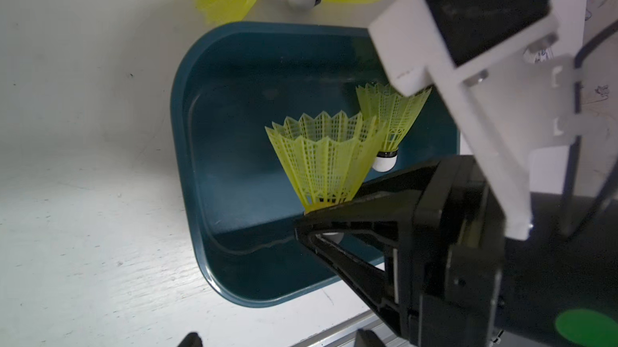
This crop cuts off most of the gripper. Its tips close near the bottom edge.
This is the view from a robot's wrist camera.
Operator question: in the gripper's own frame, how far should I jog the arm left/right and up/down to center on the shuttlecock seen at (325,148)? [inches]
right: 0.9 in; up: 1.6 in
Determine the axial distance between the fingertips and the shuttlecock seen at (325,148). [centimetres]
approximately 8.3 cm
